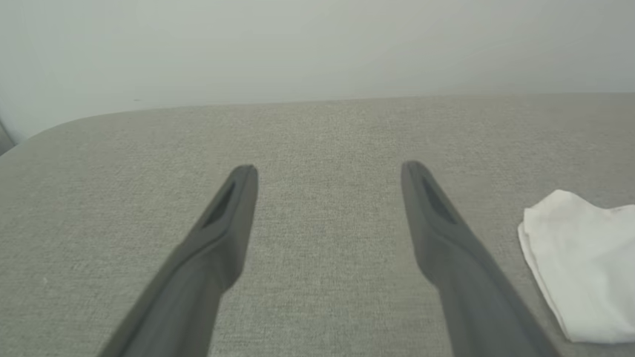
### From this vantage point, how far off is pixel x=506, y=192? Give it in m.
0.253 metres.

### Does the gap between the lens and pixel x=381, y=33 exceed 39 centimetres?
yep

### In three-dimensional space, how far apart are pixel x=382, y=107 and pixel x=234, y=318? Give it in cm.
Looks like 26.7 centimetres.

